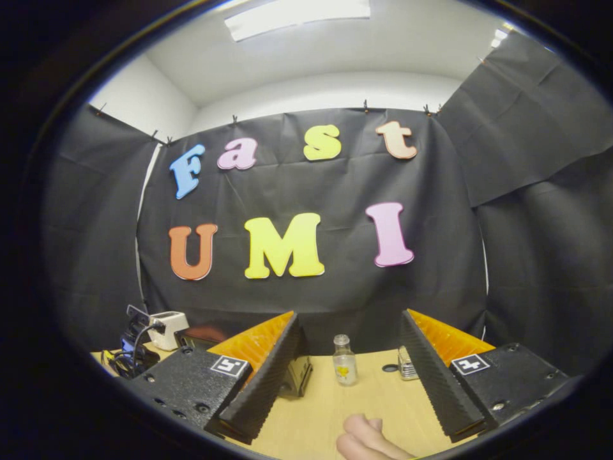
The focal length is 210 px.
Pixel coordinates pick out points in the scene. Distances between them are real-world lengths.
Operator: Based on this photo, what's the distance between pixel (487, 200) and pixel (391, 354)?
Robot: 32.4 inches
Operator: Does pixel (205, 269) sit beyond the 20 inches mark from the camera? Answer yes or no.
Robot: yes
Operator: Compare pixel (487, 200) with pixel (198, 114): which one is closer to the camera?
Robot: pixel (487, 200)
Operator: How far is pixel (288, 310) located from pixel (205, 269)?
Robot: 18.3 inches
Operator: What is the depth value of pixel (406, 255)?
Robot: 29.9 inches
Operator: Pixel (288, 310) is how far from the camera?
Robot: 31.7 inches
